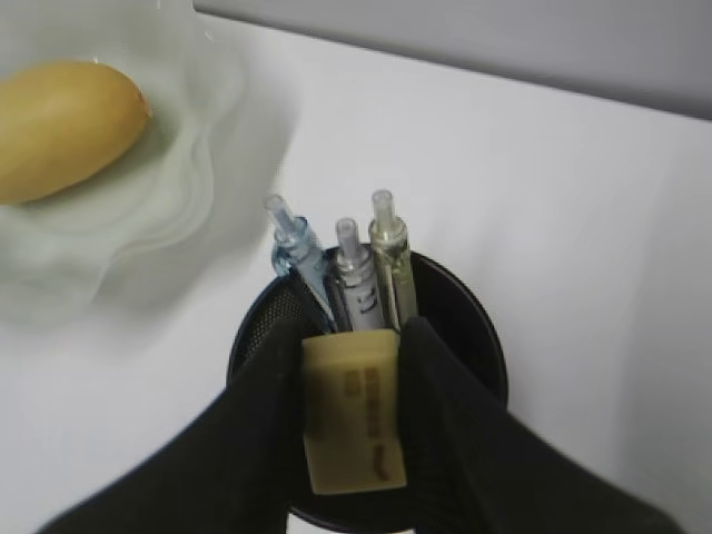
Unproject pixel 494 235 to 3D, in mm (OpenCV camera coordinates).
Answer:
(65, -5, 259)

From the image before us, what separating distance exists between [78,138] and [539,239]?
0.230 metres

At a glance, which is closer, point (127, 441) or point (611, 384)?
point (611, 384)

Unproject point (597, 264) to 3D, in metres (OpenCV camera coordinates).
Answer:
(0.108, 0.008, 0.247)

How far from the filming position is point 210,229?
0.932ft

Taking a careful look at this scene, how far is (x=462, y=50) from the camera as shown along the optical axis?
0.294m

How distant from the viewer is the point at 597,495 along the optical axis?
61mm

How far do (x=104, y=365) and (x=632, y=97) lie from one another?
11.73 inches

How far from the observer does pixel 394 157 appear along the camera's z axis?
0.927 feet

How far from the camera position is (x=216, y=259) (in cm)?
27.8

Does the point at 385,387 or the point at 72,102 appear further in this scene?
the point at 72,102

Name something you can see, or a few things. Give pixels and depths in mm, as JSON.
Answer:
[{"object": "yellow eraser", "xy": [354, 411], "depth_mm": 103}]

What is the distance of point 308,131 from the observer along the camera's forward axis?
29.6 cm

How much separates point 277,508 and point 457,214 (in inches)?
7.89

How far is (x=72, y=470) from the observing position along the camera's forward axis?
0.841ft

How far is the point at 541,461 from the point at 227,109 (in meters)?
0.230

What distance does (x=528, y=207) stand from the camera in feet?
0.856

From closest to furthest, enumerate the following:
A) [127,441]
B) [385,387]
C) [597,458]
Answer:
[385,387] < [597,458] < [127,441]
